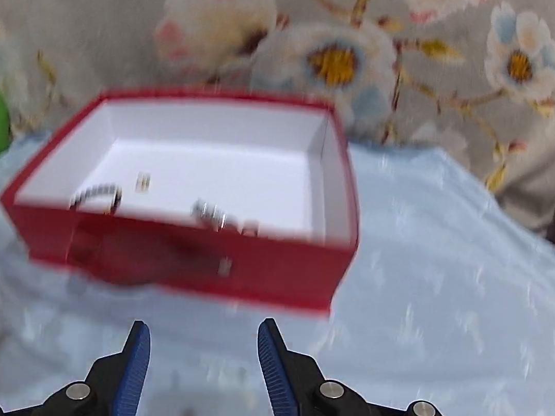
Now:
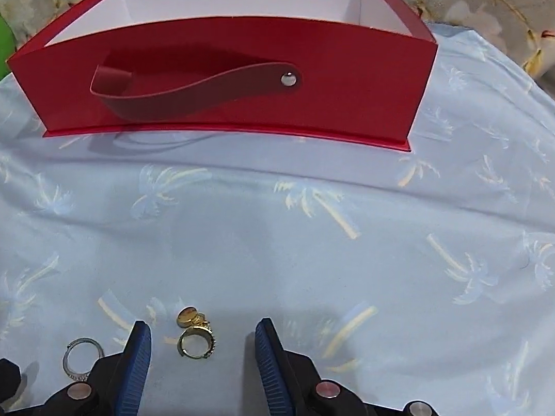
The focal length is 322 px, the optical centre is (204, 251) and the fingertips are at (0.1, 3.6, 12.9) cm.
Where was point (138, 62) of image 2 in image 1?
[106, 237]
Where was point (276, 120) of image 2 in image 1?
[216, 288]
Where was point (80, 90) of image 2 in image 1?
[59, 240]
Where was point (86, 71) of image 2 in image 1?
[64, 231]
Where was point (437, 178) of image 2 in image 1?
[347, 345]
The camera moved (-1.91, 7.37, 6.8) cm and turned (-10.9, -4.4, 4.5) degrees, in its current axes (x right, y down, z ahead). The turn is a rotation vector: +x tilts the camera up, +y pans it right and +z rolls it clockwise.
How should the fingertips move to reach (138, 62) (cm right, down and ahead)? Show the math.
Same point in image 1: (106, 237)
Lens distortion: too large to triangulate
Estimated depth: about 19.2 cm
Right of the camera: about -4.6 cm
Down from the camera: about -13.1 cm
From the fingertips = (right, down, depth) - fingertips = (-4.6, -13.1, 19.2) - (0.1, 3.6, 12.9) = (-4.7, -16.7, 6.3) cm
Between the fingers? no
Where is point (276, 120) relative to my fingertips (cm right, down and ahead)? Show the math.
Same point in image 1: (216, 288)
Lens distortion: too large to triangulate
Estimated depth: about 21.5 cm
Right of the camera: about 5.2 cm
Down from the camera: about -9.5 cm
From the fingertips = (right, down, depth) - fingertips = (5.2, -9.5, 21.5) - (0.1, 3.6, 12.9) = (5.1, -13.1, 8.6) cm
Between the fingers? no
